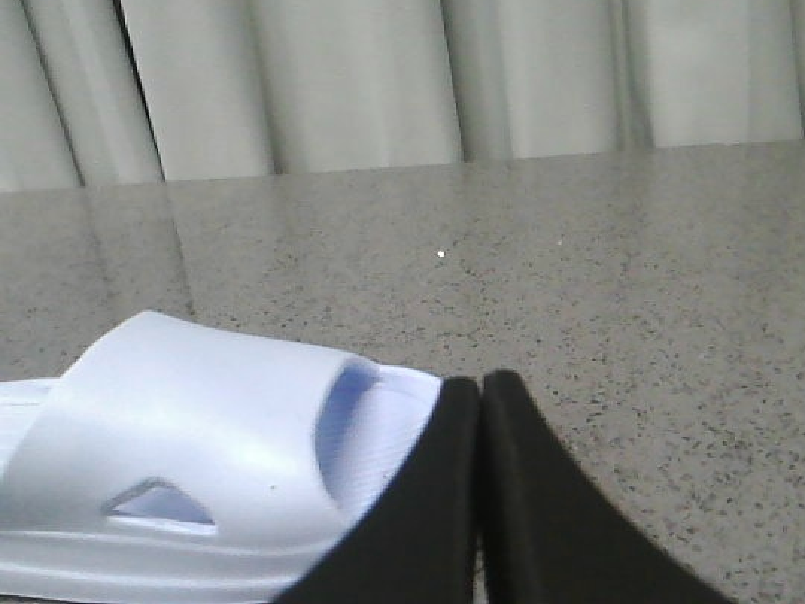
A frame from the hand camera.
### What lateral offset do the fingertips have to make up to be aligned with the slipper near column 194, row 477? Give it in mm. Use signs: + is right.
-80

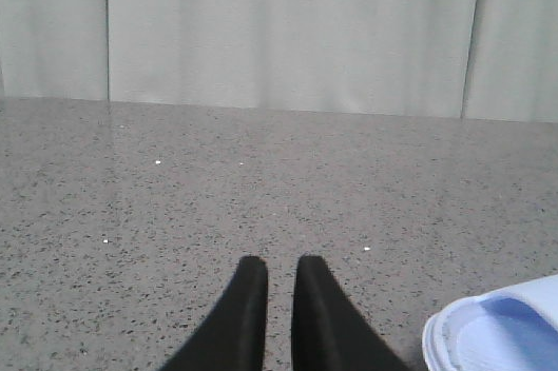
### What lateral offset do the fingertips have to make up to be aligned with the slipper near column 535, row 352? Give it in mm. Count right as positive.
112

